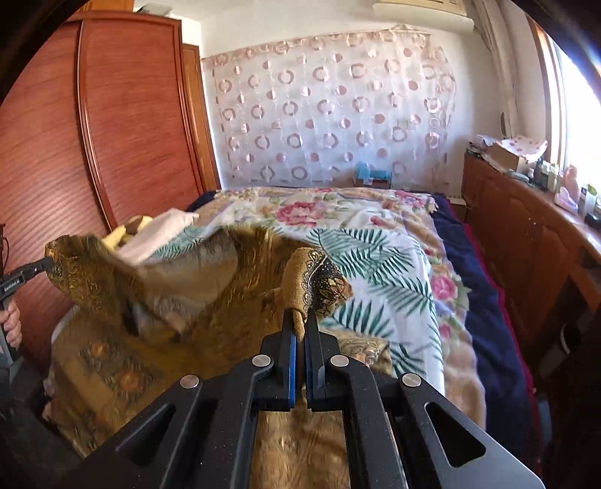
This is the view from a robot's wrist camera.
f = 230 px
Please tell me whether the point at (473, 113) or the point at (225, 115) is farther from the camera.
the point at (225, 115)
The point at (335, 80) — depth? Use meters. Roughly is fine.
1.5 meters
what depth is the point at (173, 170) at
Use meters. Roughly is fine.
1.1 meters
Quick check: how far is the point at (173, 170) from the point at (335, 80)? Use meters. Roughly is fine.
1.4 meters
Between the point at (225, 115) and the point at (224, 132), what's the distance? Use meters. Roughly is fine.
0.2 meters
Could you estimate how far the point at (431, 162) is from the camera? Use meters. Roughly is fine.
1.6 meters
